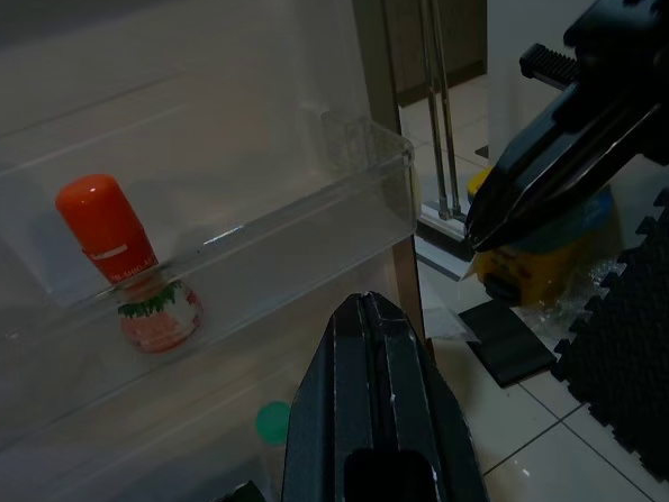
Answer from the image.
**How far would I have to move to get from the orange-capped bottle located at (127, 261) to the point at (571, 302) in a straight line?
a. 277mm b. 919mm c. 1675mm d. 504mm**
b

**what is distance between the point at (614, 385) and the point at (224, 321)
a. 4798mm b. 1455mm c. 801mm d. 2642mm**
c

**I wonder if the orange-capped bottle located at (127, 261) is further away from the camera than the point at (571, 302).
a. No b. Yes**
a

**What depth does the camera see the point at (417, 449) at?
a. 135mm b. 32mm c. 280mm d. 65mm**
d

